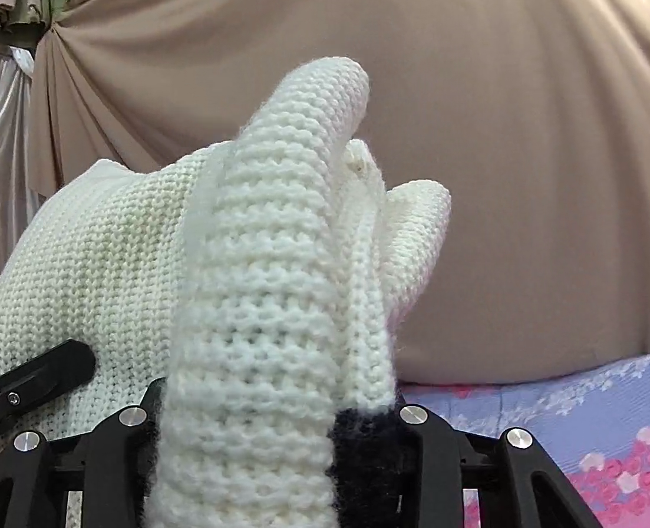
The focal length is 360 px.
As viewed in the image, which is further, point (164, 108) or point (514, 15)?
point (164, 108)

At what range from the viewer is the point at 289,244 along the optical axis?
0.083 meters

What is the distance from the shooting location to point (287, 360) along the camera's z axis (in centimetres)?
7.4

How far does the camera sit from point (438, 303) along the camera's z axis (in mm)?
561

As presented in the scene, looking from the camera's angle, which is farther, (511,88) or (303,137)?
(511,88)

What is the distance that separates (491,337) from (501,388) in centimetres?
11.9

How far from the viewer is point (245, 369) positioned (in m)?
0.072

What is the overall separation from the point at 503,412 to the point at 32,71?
4.760ft

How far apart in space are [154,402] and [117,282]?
0.066m

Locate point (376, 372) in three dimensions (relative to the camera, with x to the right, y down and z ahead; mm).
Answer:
(14, 29, 93)

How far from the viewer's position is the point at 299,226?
8.6 cm

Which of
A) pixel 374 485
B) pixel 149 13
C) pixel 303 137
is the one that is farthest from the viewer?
pixel 149 13

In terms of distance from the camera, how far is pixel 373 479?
0.074m

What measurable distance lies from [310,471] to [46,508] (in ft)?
0.197

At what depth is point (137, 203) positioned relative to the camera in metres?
0.143

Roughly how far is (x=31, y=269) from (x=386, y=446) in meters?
0.154

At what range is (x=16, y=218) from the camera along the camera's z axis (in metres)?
0.693

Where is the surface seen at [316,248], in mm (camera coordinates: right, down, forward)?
(-2, -4, 85)

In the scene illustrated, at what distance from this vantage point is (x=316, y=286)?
0.082m

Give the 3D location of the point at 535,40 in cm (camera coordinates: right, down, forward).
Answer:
(33.9, -33.0, 40.8)

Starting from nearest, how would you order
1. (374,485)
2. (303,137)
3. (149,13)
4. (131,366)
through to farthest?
1. (374,485)
2. (303,137)
3. (131,366)
4. (149,13)

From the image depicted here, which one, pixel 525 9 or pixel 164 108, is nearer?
pixel 525 9

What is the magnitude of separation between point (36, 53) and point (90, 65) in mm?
344
